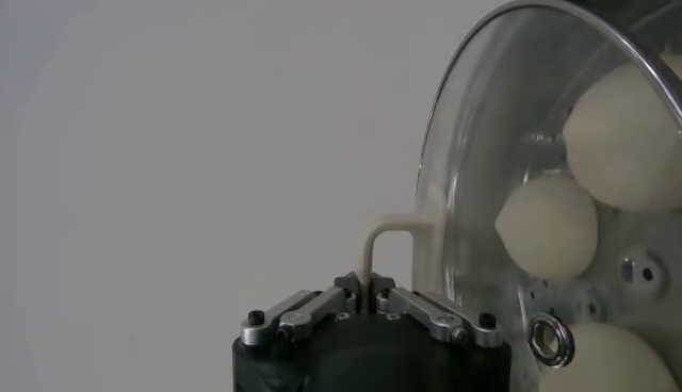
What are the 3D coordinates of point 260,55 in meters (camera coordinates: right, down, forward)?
(-0.107, -0.183, 0.453)

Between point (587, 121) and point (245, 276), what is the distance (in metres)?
0.46

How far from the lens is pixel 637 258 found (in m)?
0.20

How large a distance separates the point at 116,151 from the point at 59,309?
0.855ft

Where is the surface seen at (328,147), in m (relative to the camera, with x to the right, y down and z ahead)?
(-0.019, -0.067, 0.472)

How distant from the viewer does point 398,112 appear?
47.0 cm

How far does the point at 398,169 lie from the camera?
481 mm

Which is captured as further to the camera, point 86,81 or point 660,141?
point 86,81

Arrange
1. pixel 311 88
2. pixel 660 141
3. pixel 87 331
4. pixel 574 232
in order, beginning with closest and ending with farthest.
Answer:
pixel 660 141 < pixel 574 232 < pixel 311 88 < pixel 87 331

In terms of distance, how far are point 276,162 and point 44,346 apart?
46.1 centimetres

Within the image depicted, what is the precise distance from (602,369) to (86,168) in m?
0.60

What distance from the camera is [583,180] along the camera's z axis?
0.632 ft

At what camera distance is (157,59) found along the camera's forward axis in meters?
0.46

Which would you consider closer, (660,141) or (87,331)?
(660,141)

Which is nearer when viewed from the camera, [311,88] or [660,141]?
[660,141]

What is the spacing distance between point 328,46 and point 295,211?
223 millimetres

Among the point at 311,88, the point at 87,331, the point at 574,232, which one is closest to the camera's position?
the point at 574,232

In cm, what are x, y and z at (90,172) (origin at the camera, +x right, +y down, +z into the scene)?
(-35.9, -3.6, 49.4)

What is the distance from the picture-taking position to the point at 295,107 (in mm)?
463

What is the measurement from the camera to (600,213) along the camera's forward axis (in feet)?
0.72

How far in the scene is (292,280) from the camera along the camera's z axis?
50.9 centimetres

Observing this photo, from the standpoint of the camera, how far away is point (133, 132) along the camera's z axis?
1.579 ft

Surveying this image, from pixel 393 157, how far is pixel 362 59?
135 millimetres
